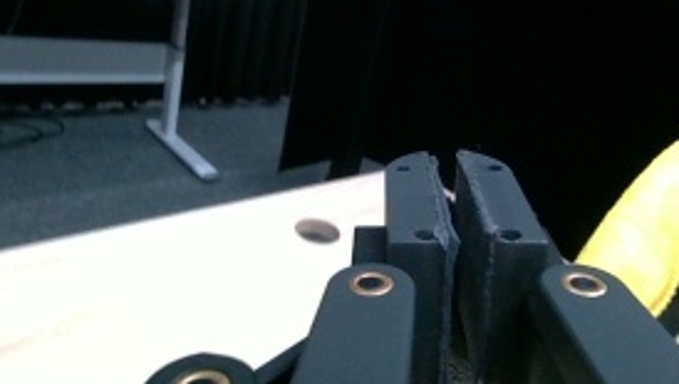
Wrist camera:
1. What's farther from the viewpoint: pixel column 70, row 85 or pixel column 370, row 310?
pixel column 70, row 85
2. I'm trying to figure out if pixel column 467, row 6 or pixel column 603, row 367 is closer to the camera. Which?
pixel column 603, row 367
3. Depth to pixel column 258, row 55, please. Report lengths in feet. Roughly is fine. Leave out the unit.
10
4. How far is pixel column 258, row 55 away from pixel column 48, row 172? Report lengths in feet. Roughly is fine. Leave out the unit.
4
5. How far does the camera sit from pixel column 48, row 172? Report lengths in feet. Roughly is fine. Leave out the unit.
6
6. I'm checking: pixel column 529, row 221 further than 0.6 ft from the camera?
no
